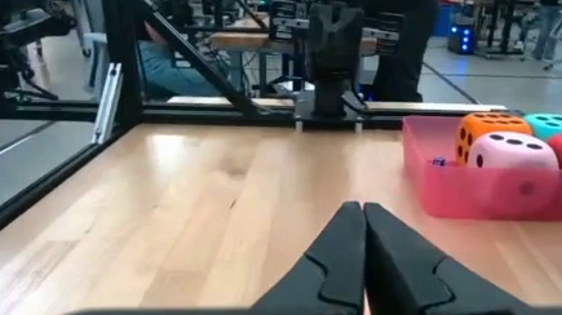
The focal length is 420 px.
Operator: The pink die at (513, 158) would vanish from the frame earliest under a pan in which direction, right or left?
Robot: left
Operator: Which direction of camera yaw, left or right, would take the pink die at (513, 158) farther from the middle of the image?
Robot: left
